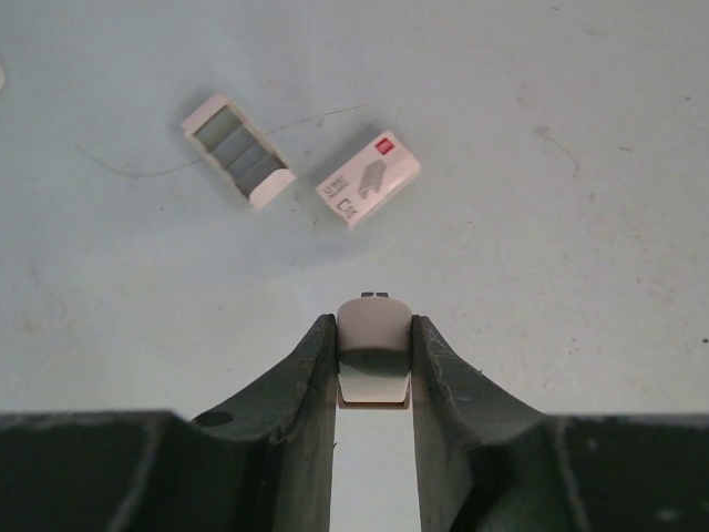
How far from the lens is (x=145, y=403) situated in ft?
0.950

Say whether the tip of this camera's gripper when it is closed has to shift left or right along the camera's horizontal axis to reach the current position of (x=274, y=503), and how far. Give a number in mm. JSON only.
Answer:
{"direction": "left", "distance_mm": 16}

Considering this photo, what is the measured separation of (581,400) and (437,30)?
0.822 feet

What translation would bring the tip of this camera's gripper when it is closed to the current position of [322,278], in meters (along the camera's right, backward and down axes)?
(-0.025, -0.141, -0.011)

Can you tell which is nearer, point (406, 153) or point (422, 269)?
point (406, 153)

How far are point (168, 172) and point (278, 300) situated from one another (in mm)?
98

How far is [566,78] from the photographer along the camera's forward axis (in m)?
0.290

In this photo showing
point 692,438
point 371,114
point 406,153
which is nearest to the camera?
point 692,438

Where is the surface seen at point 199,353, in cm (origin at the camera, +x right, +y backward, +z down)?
(-9.2, -28.9, 5.2)

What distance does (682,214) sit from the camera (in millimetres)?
297

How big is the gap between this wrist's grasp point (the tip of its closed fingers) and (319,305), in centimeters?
14.4

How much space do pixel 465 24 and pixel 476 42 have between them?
0.013m

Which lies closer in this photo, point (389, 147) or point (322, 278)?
point (389, 147)

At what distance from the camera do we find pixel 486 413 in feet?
0.237

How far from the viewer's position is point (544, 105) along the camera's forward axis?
0.953 ft

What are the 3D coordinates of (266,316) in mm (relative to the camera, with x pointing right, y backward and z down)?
(-53, -290, 30)

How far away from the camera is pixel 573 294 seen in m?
0.297

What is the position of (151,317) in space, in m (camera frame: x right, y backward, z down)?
(-0.120, -0.287, 0.031)

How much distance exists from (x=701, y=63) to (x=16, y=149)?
0.422 m

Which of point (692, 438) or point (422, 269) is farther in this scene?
point (422, 269)

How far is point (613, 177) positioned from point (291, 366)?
0.899 feet

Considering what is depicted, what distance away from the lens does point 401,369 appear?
0.443 ft

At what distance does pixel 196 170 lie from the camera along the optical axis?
28.4 centimetres

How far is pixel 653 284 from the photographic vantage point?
29.9 cm

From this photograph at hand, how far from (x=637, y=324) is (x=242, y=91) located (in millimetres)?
288

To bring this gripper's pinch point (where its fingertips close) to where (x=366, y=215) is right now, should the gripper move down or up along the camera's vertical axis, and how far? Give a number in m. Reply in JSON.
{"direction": "up", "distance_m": 0.048}

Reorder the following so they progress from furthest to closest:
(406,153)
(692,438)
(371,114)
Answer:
(371,114)
(406,153)
(692,438)
